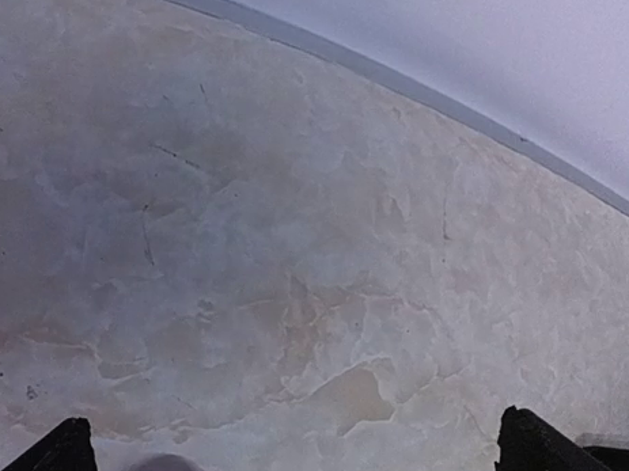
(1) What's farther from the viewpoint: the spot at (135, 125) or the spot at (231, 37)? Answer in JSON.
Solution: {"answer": "spot at (231, 37)"}
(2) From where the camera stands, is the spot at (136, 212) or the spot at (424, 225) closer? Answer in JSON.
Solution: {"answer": "spot at (136, 212)"}
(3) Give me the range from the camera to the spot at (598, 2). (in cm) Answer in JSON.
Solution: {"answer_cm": 25.3}
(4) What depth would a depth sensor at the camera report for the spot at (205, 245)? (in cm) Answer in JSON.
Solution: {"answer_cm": 20.1}
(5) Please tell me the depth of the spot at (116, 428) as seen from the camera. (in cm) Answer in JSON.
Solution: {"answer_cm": 15.8}
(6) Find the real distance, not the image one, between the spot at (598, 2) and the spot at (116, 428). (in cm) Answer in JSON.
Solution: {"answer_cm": 35.8}
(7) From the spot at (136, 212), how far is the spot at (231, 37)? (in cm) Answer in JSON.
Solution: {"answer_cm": 12.2}
